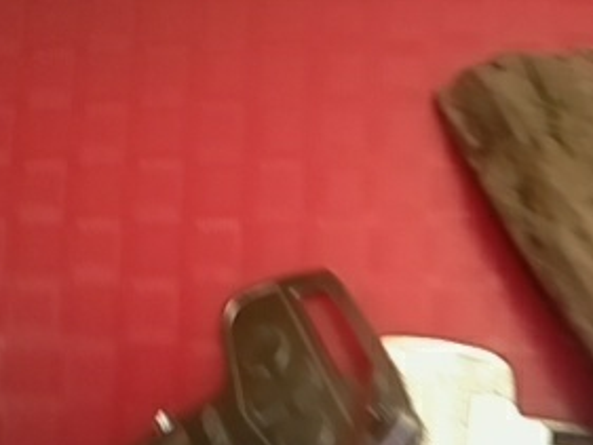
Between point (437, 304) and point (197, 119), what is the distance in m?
0.042

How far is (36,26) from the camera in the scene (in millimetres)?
108

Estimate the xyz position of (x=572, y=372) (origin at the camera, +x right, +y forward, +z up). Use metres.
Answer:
(0.036, 0.087, -0.019)

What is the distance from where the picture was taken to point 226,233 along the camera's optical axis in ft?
0.319

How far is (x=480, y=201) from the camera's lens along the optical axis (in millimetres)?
94

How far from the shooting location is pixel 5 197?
102mm

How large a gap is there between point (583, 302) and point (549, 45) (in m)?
0.041

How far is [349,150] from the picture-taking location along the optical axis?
0.322 feet

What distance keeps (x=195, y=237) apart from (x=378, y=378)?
0.032 m

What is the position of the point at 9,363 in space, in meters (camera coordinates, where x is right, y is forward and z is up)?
(-0.039, 0.096, -0.019)

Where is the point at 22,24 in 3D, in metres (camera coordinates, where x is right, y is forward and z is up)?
(-0.040, 0.108, 0.029)

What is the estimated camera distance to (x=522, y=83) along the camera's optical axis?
3.36 inches

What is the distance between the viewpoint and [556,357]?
0.287 feet

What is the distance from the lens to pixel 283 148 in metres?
0.099

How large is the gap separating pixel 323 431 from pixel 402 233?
0.029 metres

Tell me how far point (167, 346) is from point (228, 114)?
0.033m

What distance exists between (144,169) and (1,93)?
0.025 m

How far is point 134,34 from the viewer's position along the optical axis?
4.17 inches
